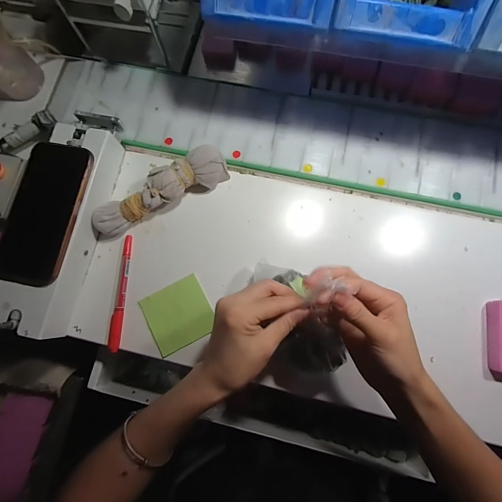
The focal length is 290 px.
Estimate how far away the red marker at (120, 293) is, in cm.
36.0
